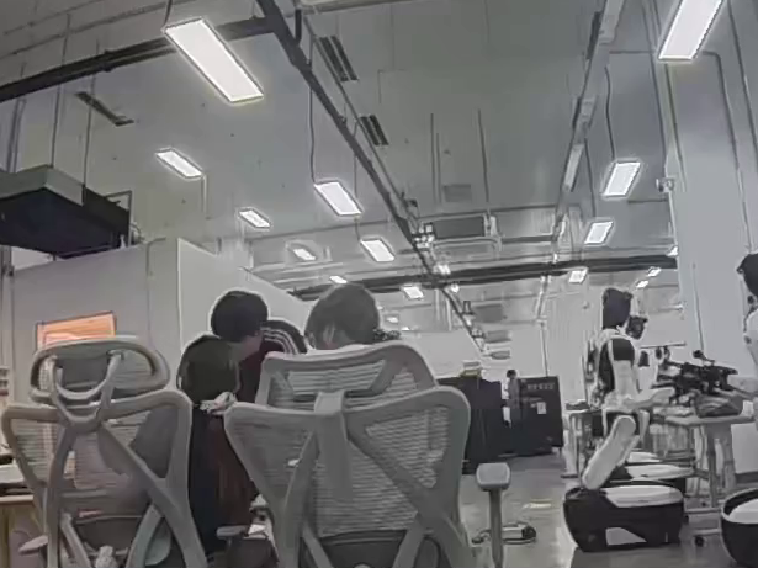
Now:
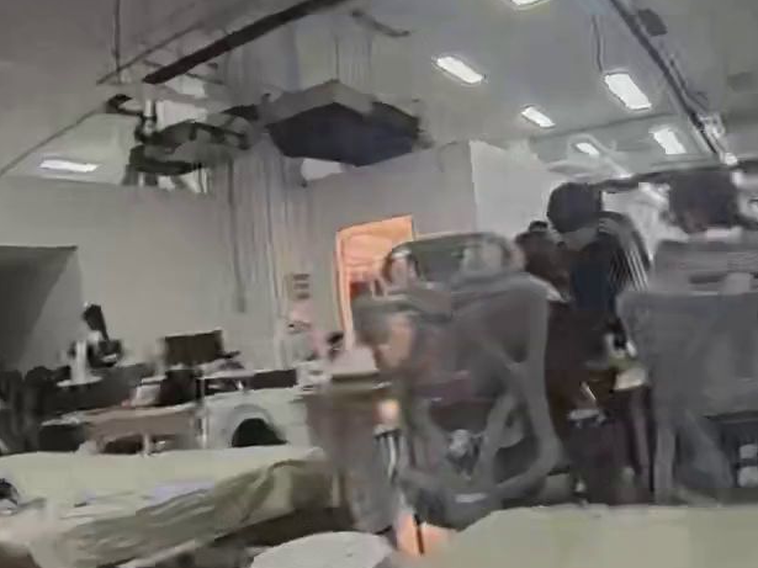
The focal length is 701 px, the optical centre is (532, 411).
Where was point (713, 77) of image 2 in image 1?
[425, 187]
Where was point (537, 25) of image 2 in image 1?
[256, 124]
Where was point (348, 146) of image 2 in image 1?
[55, 235]
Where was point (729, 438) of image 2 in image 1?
[341, 559]
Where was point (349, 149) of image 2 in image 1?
[56, 239]
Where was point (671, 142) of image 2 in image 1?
[380, 250]
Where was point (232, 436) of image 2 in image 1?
out of view
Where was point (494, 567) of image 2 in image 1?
out of view
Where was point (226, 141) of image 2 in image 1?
out of view
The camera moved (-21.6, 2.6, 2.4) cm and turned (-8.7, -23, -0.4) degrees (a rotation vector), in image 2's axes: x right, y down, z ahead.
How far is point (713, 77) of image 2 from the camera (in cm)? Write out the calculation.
Same point in image 1: (425, 187)
Lens distortion: too large to triangulate
Depth ≈ 789.0 cm
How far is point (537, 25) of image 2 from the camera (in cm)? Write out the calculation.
Same point in image 1: (256, 124)
Lens distortion: too large to triangulate
Depth ≈ 758.6 cm
